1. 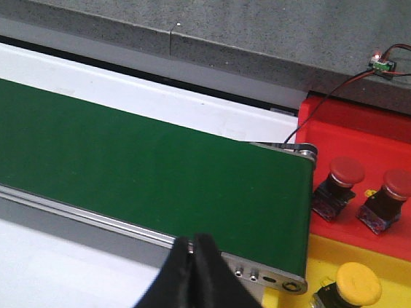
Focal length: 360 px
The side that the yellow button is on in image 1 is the right.
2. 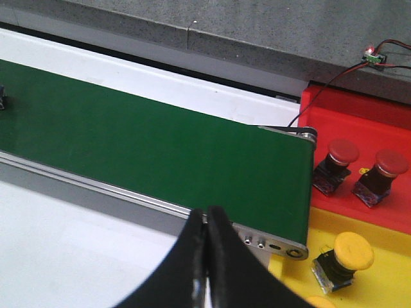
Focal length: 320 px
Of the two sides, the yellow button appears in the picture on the right.
